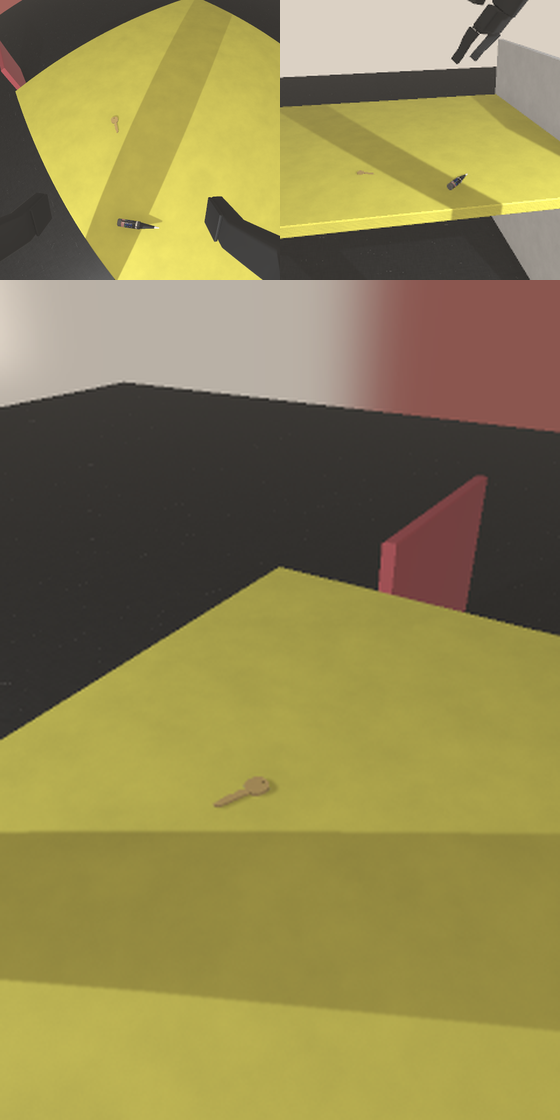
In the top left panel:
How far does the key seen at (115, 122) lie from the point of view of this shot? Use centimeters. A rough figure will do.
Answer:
Somewhere near 50 cm.
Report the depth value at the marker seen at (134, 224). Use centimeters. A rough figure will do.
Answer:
It's 38 cm away.
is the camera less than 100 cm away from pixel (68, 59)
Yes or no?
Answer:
Yes.
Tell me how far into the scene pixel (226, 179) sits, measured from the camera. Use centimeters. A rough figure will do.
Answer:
It's roughly 41 cm from the lens.
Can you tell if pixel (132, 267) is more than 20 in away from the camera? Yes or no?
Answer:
No.
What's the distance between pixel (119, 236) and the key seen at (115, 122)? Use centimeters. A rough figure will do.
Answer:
About 28 cm apart.
